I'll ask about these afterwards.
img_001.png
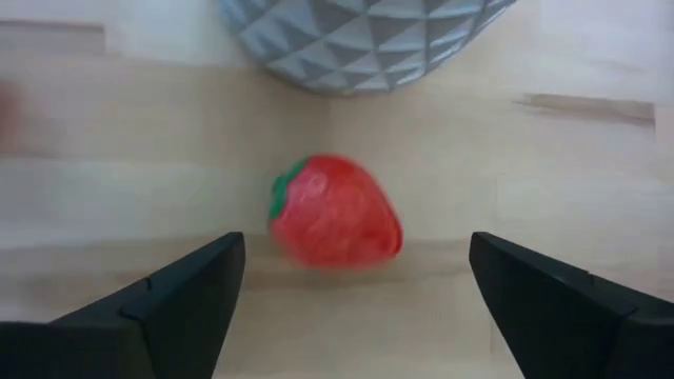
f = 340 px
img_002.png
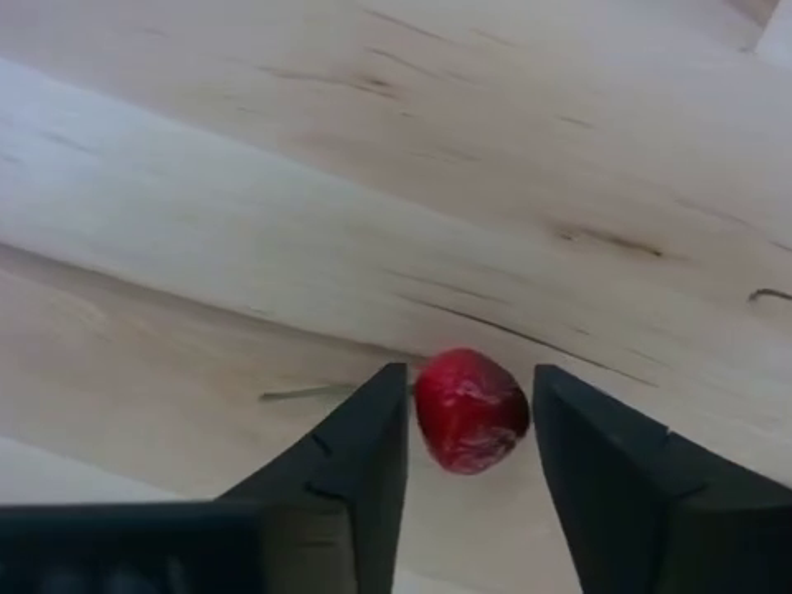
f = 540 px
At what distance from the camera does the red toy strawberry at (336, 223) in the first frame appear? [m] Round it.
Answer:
0.11 meters
